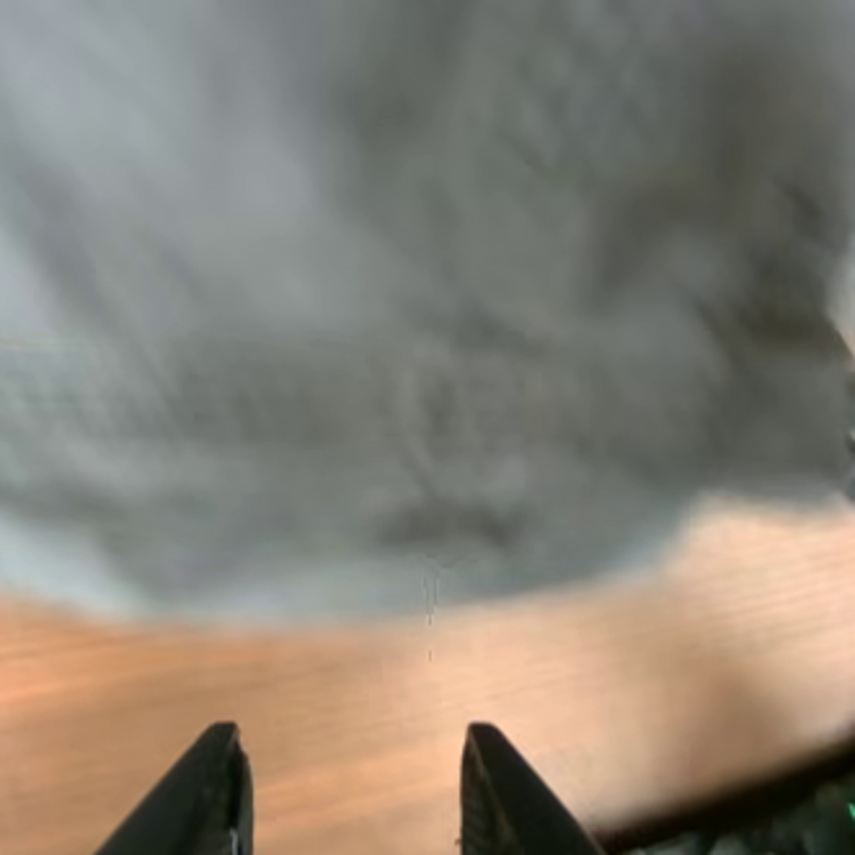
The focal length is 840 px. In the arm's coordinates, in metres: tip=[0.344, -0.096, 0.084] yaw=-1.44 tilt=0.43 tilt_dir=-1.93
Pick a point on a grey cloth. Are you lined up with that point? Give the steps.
Grey cloth: pixel (133, 308)
Going straight down, the gripper lands at: (174, 357)
Offset right in the image: about -0.006 m
Offset up in the image: about 0.012 m
Image right, in the arm's axes = (cos(yaw), sin(yaw)) = (cos(-1.44), sin(-1.44)) = (0.130, -0.991)
Image up, in the arm's axes = (-sin(yaw), cos(yaw)) = (0.991, 0.130)
Move = offset right * image right + offset up * image up = -0.006 * (0.130, -0.991) + 0.012 * (0.991, 0.130) = (0.011, 0.008) m
Target = tip + move = (0.344, -0.096) + (0.011, 0.008) = (0.355, -0.088) m
Length of the move = sqrt(0.011^2 + 0.008^2) = 0.014 m
Lined up (within 0.02 m)? 0.014 < 0.02, so yes
